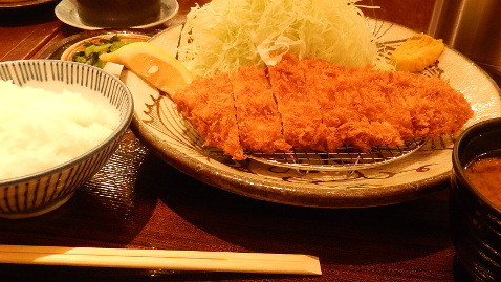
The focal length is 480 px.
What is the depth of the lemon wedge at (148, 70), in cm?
32.1
